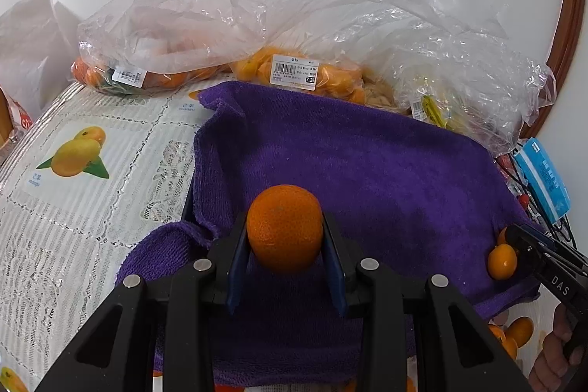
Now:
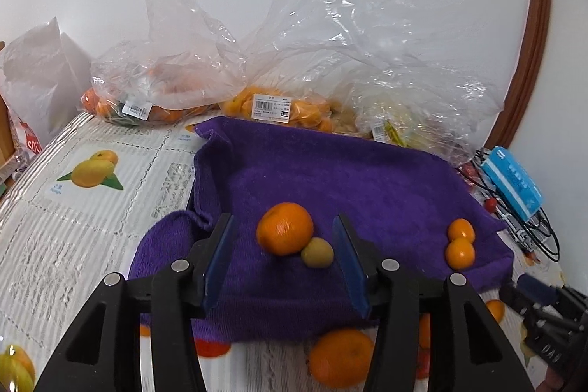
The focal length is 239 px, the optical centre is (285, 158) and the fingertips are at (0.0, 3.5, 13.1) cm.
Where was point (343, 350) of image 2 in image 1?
out of view
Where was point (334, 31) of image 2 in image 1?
out of view
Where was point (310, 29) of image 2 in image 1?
out of view
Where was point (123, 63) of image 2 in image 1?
[111, 21]
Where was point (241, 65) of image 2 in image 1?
[260, 16]
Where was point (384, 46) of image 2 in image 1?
[458, 4]
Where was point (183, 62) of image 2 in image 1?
[184, 14]
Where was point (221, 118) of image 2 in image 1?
[232, 83]
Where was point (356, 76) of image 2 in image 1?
[396, 41]
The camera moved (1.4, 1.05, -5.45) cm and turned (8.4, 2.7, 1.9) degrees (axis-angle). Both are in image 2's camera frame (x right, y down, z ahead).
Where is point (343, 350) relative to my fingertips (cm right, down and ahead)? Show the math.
Match in image 1: out of view, so can't triangulate
Depth ≈ 10.0 cm
Right of the camera ≈ 3.3 cm
Down from the camera ≈ 10.8 cm
From the fingertips = (right, down, depth) - fingertips = (3.3, 10.8, 10.0) - (0.0, 3.5, 13.1) = (3.3, 7.3, -3.1) cm
Is that point where the fingertips would close? no
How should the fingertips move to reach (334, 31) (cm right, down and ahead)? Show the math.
Match in image 1: out of view, so can't triangulate
Depth ≈ 16.9 cm
Right of the camera ≈ 4.0 cm
Down from the camera ≈ -10.2 cm
From the fingertips = (right, down, depth) - fingertips = (4.0, -10.2, 16.9) - (0.0, 3.5, 13.1) = (4.0, -13.7, 3.8) cm
Is that point where the fingertips would close? no
